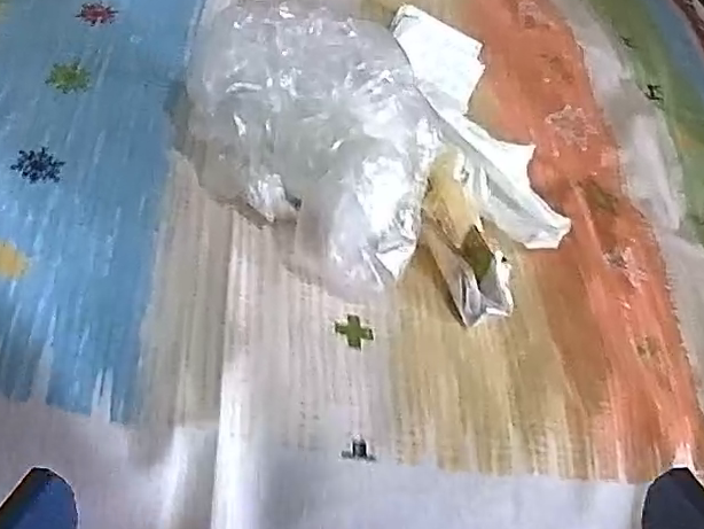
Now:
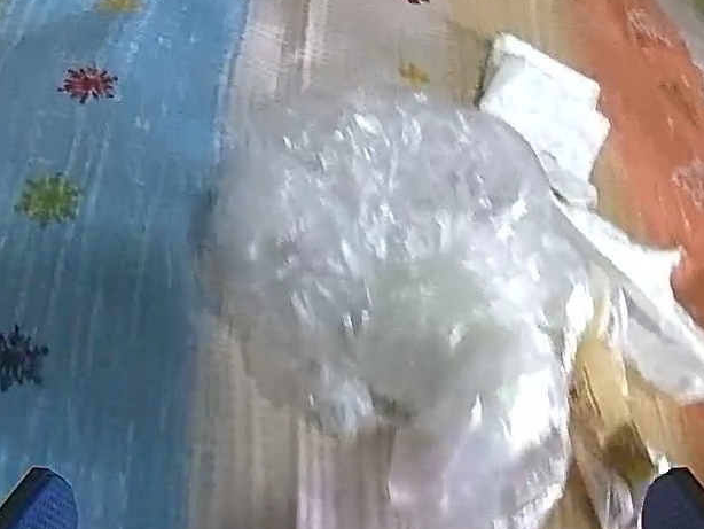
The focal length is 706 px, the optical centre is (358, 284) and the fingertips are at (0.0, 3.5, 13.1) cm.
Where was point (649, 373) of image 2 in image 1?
[503, 226]
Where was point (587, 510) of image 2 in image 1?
[447, 297]
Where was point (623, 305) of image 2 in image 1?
[483, 179]
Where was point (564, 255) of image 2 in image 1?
[422, 110]
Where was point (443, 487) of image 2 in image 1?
[329, 246]
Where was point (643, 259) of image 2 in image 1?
[502, 150]
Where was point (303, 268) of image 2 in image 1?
[241, 93]
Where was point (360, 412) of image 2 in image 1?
[275, 195]
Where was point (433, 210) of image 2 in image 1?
[328, 73]
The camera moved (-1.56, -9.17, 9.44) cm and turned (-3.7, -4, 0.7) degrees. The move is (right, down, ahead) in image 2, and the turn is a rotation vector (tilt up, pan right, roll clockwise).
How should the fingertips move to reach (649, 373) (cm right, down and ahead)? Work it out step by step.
In image 1: (503, 226)
Lens distortion: large, but it mostly cancels out here
Without the rotation = (503, 226) rotated by (3.7, 4, -0.7) degrees = (556, 176)
Disparity in y = 176 - 373 = -197 px
Pixels from centre = 176 - 284 = -108 px
Depth = (focal length * move down - pixels from centre * move ahead) / disparity = (706 * (-9.17) - (-108) * 9.44) / (-197) = (-6474.02 - (-1019.52)) / (-197) = -5454.5 / (-197) = 27.7 cm
Right of the camera: about 12.2 cm
Down from the camera: about 3.7 cm
Offset = (right, down, depth) - fingertips = (12.2, 3.7, 27.7) - (0.0, 3.5, 13.1) = (12.2, 0.2, 14.6) cm
Would closing now pinch that exact spot? no
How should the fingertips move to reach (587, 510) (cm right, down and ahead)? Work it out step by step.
In image 1: (447, 297)
Lens distortion: large, but it mostly cancels out here
Without the rotation = (447, 297) rotated by (3.7, 4, -0.7) degrees = (498, 250)
Disparity in y = 250 - 510 = -260 px
Pixels from centre = 250 - 284 = -34 px
Depth = (focal length * move down - pixels from centre * move ahead) / disparity = (706 * (-9.17) - (-34) * 9.44) / (-260) = (-6474.02 - (-320.96)) / (-260) = -6153.06 / (-260) = 23.7 cm
Right of the camera: about 8.3 cm
Down from the camera: about 8.2 cm
Offset = (right, down, depth) - fingertips = (8.3, 8.2, 23.7) - (0.0, 3.5, 13.1) = (8.3, 4.7, 10.6) cm
Would closing now pinch that exact spot? no
